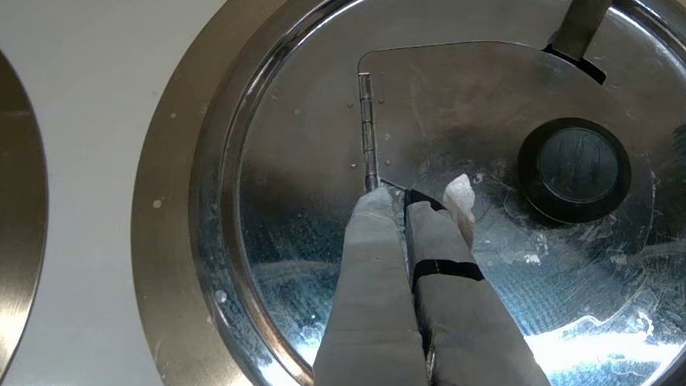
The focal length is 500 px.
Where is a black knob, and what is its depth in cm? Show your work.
Pixel: (575, 170)
Opposite edges: (517, 170), (631, 170)
Span in pixels = 631 - 517 = 114 px
Actual span ≈ 4.1 cm
Depth = focal length × actual span / span in pixels = 500 × 4.1 / 114 = 18.0 cm
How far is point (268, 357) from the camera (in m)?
0.20
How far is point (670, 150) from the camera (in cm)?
20.8
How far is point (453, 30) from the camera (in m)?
0.23
